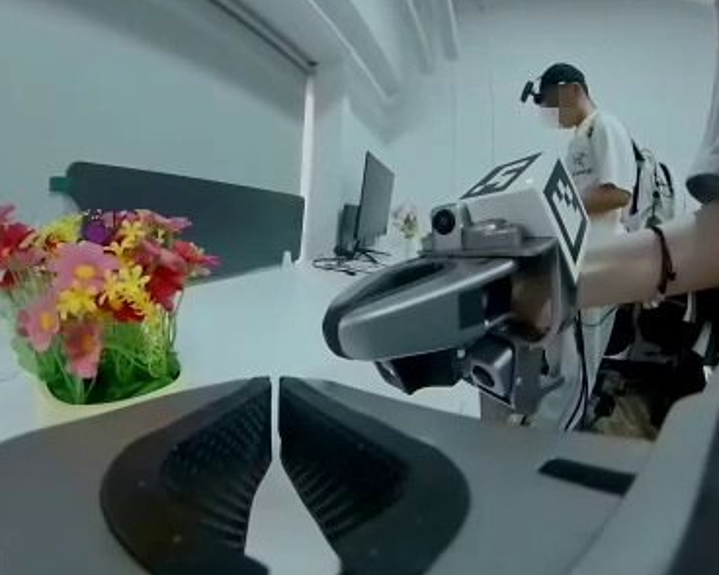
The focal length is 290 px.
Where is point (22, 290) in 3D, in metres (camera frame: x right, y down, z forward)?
(-0.179, 0.011, 0.096)

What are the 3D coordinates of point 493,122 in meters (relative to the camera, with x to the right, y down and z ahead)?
(0.986, -1.091, 1.867)

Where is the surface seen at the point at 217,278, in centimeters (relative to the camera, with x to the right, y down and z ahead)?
(-34.7, -1.5, 67.3)

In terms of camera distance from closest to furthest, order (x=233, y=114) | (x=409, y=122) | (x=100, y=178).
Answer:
(x=100, y=178), (x=233, y=114), (x=409, y=122)

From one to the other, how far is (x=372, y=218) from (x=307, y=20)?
0.934 metres

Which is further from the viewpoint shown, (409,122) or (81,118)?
(409,122)

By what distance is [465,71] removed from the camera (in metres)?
1.839

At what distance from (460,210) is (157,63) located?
92.8 cm

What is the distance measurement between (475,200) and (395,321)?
115 mm

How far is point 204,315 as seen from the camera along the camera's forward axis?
18.30 inches

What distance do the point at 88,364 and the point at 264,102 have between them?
1273mm

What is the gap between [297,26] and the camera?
96.9 cm

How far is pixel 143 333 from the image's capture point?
0.454ft

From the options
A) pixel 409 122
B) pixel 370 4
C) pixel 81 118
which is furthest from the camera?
pixel 409 122

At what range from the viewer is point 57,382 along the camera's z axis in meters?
0.118

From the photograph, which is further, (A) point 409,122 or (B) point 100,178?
(A) point 409,122

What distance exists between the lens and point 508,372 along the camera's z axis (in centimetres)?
14.5

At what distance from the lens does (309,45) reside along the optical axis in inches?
44.35

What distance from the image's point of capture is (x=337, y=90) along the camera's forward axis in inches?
51.50

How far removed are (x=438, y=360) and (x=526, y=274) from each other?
0.217 feet

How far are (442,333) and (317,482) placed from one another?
72 millimetres

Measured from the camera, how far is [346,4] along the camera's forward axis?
3.343ft
